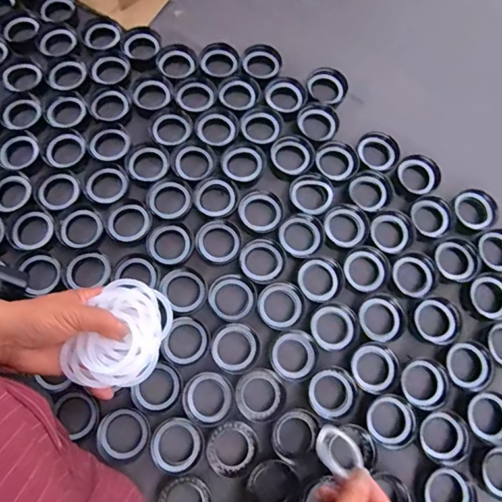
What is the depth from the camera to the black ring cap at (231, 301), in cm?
58.1
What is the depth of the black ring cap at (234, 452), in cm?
53.1
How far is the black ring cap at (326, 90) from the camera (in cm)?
66.8
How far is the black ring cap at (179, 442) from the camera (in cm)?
52.6
